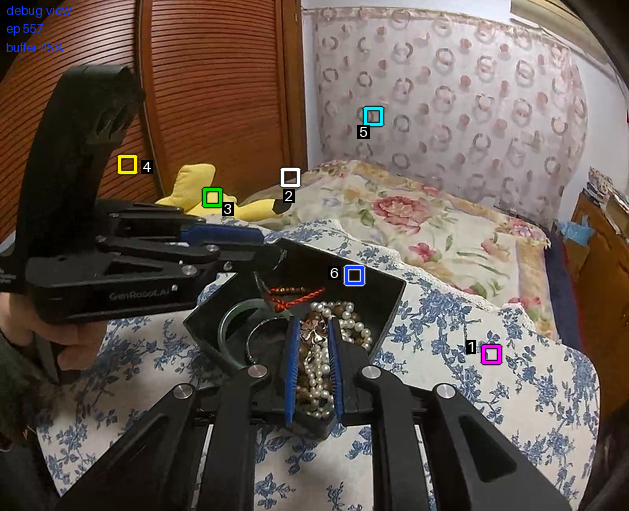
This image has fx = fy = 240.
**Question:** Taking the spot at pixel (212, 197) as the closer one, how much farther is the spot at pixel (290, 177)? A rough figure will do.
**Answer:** 69 centimeters.

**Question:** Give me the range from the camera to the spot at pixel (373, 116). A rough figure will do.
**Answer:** 167 centimeters.

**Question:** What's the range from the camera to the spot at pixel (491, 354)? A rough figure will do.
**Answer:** 18 centimeters.

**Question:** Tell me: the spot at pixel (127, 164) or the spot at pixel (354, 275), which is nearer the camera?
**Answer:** The spot at pixel (354, 275).

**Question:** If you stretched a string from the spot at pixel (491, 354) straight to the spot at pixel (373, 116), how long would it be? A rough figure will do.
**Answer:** 201 centimeters.

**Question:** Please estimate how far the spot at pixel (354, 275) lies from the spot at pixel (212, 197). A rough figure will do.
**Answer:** 57 centimeters.

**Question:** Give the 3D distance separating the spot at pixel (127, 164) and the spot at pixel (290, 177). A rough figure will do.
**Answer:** 90 centimeters.

